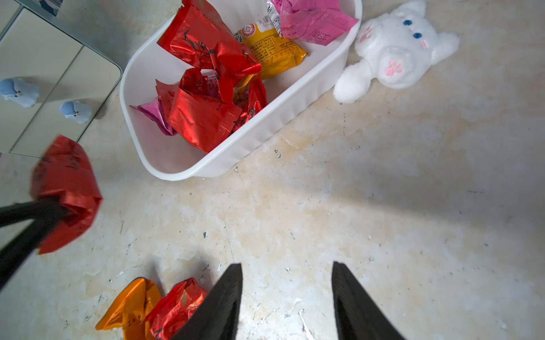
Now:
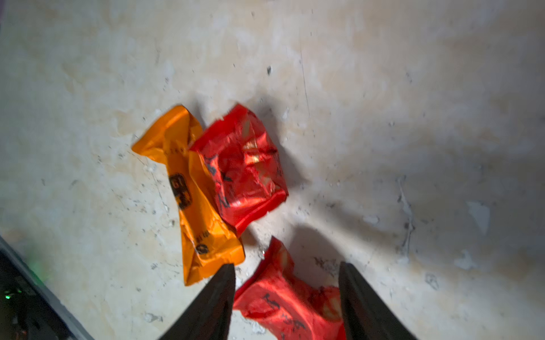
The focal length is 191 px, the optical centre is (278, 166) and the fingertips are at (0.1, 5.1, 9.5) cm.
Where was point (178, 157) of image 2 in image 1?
[136, 325]
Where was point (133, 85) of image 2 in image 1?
[101, 251]
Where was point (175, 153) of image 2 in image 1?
[133, 322]
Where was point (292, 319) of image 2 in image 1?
out of view
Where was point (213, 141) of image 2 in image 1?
[160, 316]
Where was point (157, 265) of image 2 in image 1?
out of view
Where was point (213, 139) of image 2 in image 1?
[160, 314]
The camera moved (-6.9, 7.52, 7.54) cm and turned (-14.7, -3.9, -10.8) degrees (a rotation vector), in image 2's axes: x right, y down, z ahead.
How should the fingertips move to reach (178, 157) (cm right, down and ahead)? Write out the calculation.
In image 1: (136, 325)
Lens distortion: small, but non-square pixels can throw off triangulation
Depth by eye ≈ 15.6 cm
Right of the camera = (x − centre x) × depth ÷ focal length = (178 − 278) × 15.6 ÷ 191 = -8.2 cm
Down from the camera = (y − centre y) × depth ÷ focal length = (157 − 166) × 15.6 ÷ 191 = -0.7 cm
Offset = (right, down, depth) − fingertips = (-8.2, -0.7, 15.6) − (0.1, 5.1, 9.5) = (-8.3, -5.8, 6.1) cm
Between the fingers? no
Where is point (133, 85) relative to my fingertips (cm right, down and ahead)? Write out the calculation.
In image 1: (101, 251)
Lens distortion: small, but non-square pixels can throw off triangulation
Depth by eye ≈ 20.8 cm
Right of the camera ≈ -15.9 cm
Down from the camera ≈ -8.3 cm
Offset = (right, down, depth) − fingertips = (-15.9, -8.3, 20.8) − (0.1, 5.1, 9.5) = (-16.0, -13.4, 11.3) cm
Between the fingers? no
